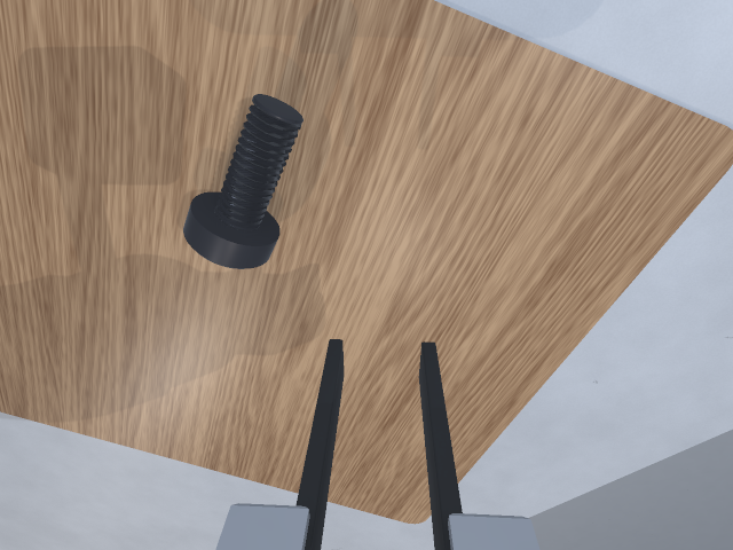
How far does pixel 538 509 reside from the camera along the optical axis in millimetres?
302

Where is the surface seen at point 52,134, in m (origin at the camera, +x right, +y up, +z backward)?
(-0.140, 0.062, -0.179)

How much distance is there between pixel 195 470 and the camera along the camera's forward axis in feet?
1.02

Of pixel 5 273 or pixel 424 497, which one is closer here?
pixel 5 273

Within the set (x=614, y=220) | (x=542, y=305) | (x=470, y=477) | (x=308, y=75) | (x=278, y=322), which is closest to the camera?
(x=308, y=75)

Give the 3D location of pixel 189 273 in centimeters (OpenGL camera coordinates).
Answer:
(-9.3, 0.1, -21.3)

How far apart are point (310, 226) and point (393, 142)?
5.5 cm

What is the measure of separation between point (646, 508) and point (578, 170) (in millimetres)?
2276

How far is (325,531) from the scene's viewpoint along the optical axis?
344 millimetres

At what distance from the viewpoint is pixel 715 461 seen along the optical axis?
1.60m

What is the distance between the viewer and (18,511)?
1.217ft

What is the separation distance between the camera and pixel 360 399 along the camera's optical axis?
253 mm

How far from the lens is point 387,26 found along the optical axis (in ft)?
0.48

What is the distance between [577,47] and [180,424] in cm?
31.0

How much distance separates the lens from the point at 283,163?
15.7cm

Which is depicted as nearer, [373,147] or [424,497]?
[373,147]

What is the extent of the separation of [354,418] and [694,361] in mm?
196
